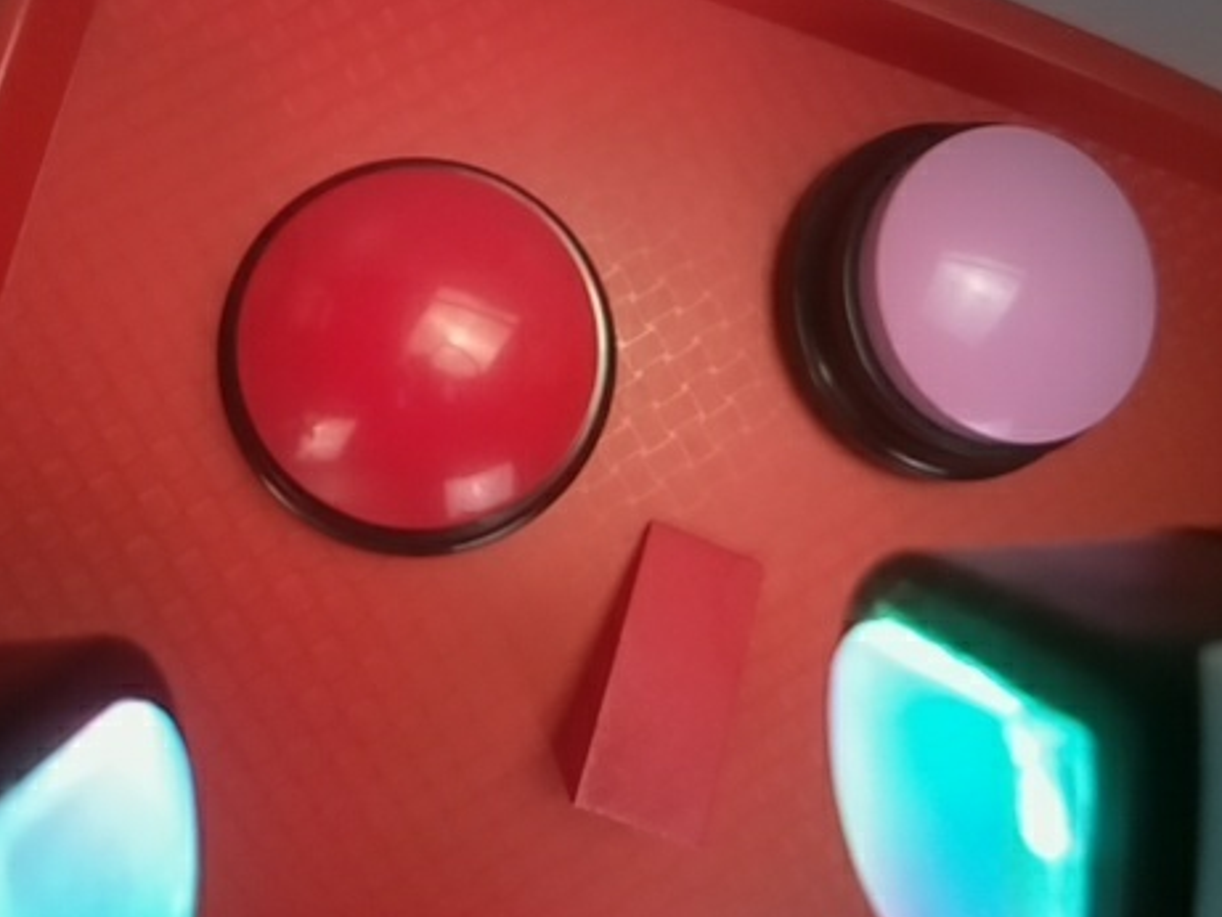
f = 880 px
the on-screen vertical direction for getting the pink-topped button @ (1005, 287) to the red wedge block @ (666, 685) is down
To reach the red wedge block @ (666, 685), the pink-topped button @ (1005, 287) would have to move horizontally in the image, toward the left.
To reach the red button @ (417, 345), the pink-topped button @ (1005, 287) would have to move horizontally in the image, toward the left.
